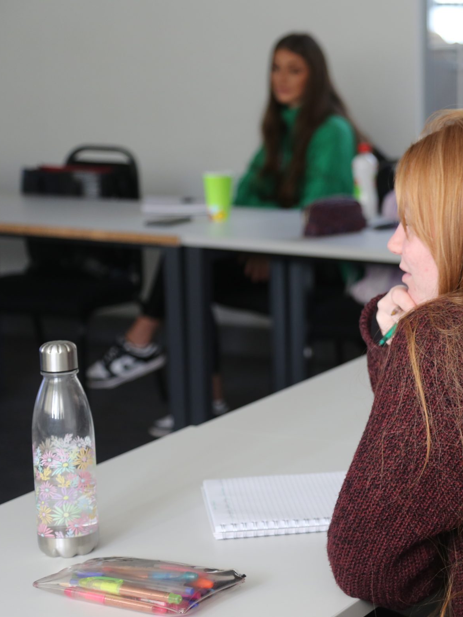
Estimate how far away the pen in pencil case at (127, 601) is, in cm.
325.4
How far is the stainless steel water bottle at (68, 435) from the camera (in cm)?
339.9
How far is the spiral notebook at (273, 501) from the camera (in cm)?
355.9
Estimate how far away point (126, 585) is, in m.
3.310
